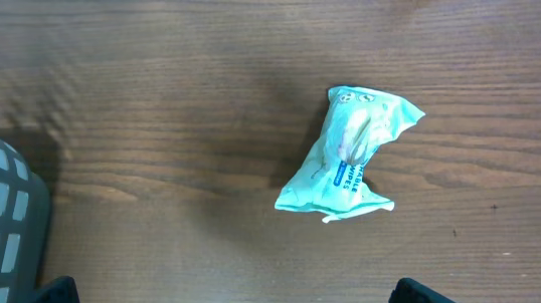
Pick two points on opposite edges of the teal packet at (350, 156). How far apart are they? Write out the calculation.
True span ~ 10.6 cm
Edge pixels: (329, 221), (372, 90)
Span in the image = sqrt((372 - 329)**2 + (221 - 90)**2) = 138 px
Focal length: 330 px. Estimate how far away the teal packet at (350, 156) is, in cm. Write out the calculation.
Distance = focal length * true span / span in the image = 330 * 10.6 / 138 = 25.3 cm
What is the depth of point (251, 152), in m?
0.283
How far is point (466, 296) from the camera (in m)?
0.241
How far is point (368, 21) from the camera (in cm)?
30.5
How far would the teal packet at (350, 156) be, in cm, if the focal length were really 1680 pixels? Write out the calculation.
Distance = focal length * true span / span in the image = 1680 * 10.6 / 138 = 129.0 cm
